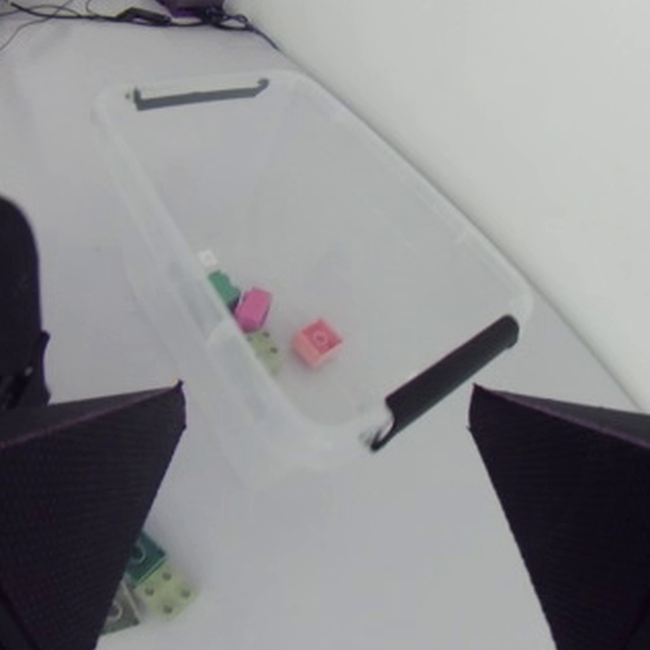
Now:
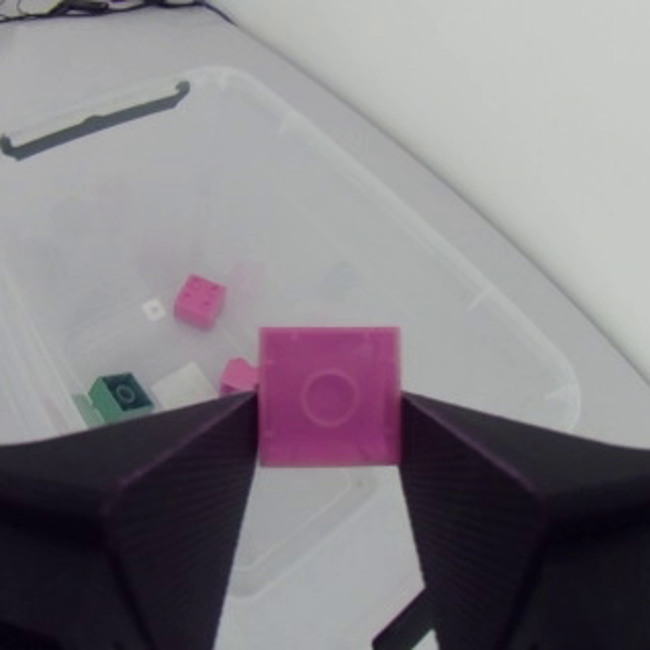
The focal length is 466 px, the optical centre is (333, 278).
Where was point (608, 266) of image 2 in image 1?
[581, 275]
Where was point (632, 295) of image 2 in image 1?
[602, 300]
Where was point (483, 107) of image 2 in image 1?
[485, 137]
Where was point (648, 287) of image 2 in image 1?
[616, 293]
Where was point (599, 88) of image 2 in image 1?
[580, 124]
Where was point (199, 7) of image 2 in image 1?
[250, 32]
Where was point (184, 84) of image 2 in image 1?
[265, 80]
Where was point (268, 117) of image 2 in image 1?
[324, 112]
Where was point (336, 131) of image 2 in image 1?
[361, 149]
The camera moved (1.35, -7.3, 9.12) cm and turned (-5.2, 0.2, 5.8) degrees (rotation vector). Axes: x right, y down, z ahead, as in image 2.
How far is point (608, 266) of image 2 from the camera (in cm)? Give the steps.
Same point in image 1: (581, 275)
Lens distortion: too large to triangulate
Depth by eye ≈ 44.7 cm
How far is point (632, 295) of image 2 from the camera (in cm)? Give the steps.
Same point in image 1: (602, 300)
Lens distortion: too large to triangulate
Depth by eye ≈ 43.6 cm
